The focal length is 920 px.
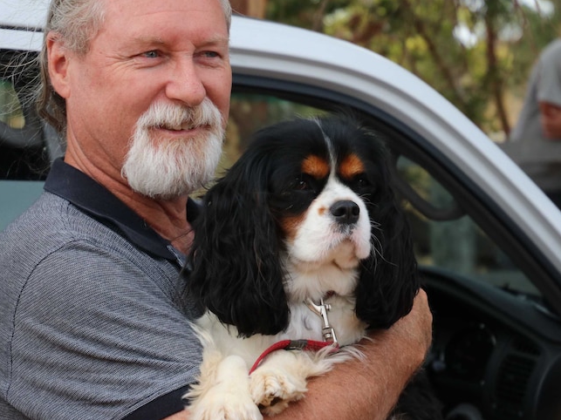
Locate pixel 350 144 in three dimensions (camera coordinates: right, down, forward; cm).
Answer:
(17, -16, 225)

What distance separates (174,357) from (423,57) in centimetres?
646

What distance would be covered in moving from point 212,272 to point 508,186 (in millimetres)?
1037

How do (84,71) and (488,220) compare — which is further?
(488,220)

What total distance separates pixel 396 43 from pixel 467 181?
4554mm

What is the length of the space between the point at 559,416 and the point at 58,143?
1.72m

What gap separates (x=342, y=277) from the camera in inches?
89.0

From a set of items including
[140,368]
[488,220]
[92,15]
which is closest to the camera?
[140,368]

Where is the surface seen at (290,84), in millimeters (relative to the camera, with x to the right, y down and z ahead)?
(29, -353, 2572)

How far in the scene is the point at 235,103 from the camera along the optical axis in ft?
19.8

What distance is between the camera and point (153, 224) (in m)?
2.30

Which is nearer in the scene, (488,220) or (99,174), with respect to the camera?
(99,174)

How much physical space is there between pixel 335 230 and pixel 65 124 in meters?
0.82

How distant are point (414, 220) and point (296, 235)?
10.8 feet

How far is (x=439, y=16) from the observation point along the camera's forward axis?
21.3ft

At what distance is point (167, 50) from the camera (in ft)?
7.05

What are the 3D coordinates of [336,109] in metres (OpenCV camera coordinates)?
(0.16, -0.29, 2.66)

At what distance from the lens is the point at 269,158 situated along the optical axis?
223 centimetres

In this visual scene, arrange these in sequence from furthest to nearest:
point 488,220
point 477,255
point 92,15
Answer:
point 477,255 → point 488,220 → point 92,15

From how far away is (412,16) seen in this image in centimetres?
619

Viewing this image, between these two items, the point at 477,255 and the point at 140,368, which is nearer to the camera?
the point at 140,368

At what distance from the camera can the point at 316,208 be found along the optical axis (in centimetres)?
214

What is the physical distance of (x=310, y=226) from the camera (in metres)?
2.14
